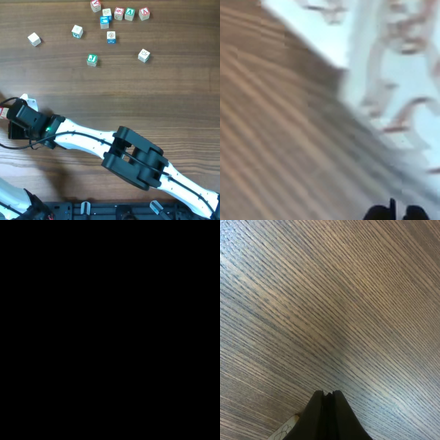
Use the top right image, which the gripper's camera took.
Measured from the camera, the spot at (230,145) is 8 inches away.
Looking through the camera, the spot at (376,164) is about 5 inches away.
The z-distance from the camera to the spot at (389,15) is 3 inches.
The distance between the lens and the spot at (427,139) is 3 inches.
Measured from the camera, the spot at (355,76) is 3 inches away.
